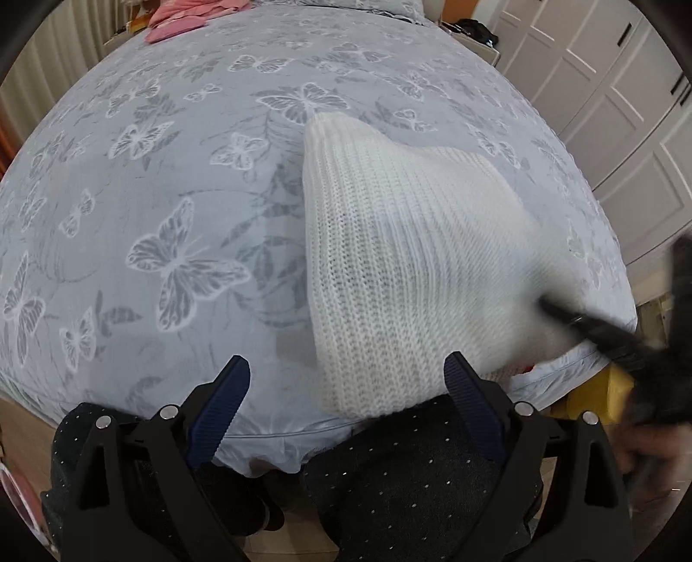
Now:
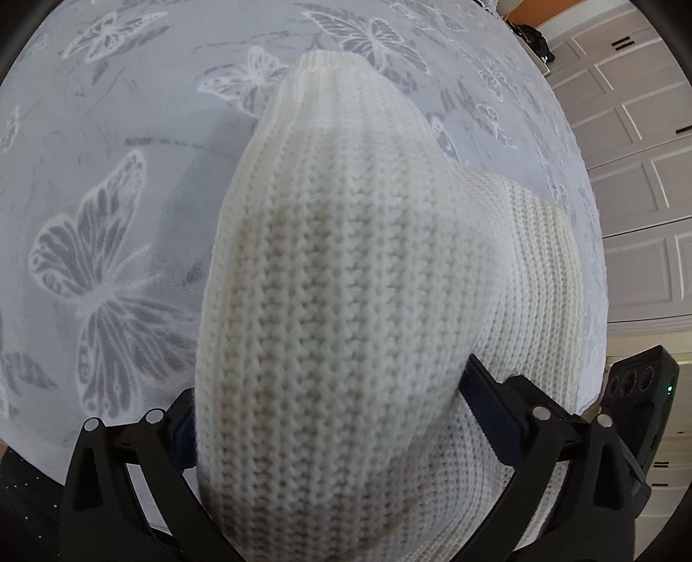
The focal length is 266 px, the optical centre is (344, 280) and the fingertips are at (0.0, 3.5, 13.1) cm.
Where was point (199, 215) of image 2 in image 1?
[224, 218]
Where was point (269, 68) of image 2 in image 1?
[244, 143]
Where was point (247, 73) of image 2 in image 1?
[234, 149]
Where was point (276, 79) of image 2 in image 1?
[250, 147]
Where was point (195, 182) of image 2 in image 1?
[221, 205]
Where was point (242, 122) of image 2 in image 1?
[238, 174]
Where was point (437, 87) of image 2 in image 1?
[356, 114]
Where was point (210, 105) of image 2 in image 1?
[219, 169]
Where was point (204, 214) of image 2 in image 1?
[227, 217]
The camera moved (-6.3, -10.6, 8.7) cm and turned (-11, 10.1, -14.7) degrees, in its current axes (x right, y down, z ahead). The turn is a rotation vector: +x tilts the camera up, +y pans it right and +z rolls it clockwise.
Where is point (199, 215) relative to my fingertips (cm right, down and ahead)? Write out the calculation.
Same point in image 1: (224, 218)
Lens distortion: too large to triangulate
Depth by eye ~ 11.3 cm
Right of the camera ~ -7.1 cm
Down from the camera ~ -3.2 cm
Offset = (right, down, depth) - fingertips = (-7.1, -3.2, 11.3) - (0.0, 3.5, 13.1) = (-7.1, -6.7, -1.8) cm
Between the fingers? no
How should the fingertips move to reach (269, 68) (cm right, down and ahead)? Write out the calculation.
Same point in image 1: (244, 143)
Lens distortion: too large to triangulate
Depth by eye ~ 13.4 cm
Right of the camera ~ -5.2 cm
Down from the camera ~ -14.5 cm
Offset = (right, down, depth) - fingertips = (-5.2, -14.5, 13.4) - (0.0, 3.5, 13.1) = (-5.2, -18.0, 0.3) cm
Between the fingers? no
